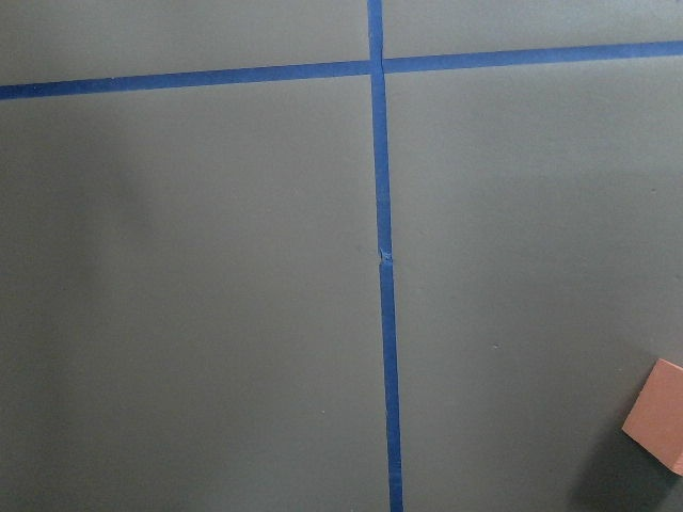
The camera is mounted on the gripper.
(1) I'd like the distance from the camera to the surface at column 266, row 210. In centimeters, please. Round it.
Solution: Its depth is about 36 cm.
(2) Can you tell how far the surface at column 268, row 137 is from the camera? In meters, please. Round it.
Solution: Approximately 0.35 m.
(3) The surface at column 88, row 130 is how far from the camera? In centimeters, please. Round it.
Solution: Depth: 36 cm.
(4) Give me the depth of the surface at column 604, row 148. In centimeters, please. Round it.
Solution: I'd say 35 cm.
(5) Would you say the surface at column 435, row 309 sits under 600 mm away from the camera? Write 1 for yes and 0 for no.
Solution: 1
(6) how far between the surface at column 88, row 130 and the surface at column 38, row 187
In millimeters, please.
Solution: 56 mm or so.
